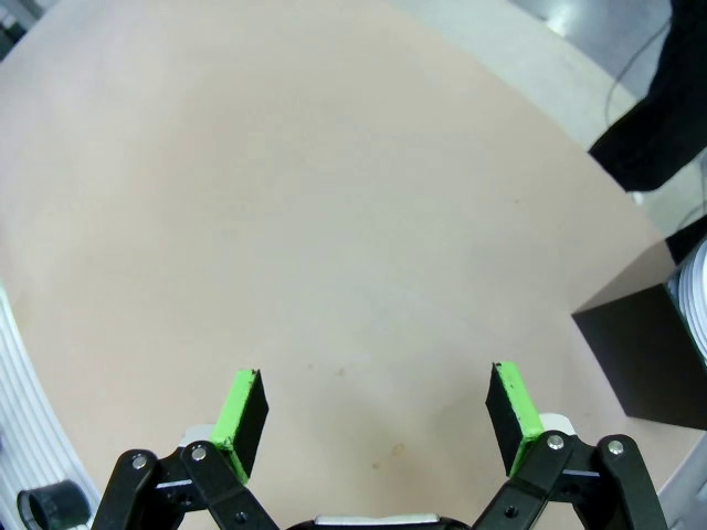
The camera is separated from point (88, 36) by 47 cm.
The camera sees point (150, 313) at a depth of 35 cm.
The direct distance between the box seen at (646, 353) and point (150, 313) works out to 41 cm.
The distance between the lens and the box seen at (646, 353) is 21 cm.
Of point (630, 353) and point (444, 202), the one farther from the camera is point (444, 202).
The z-distance from the camera to point (323, 383) is 32 cm.
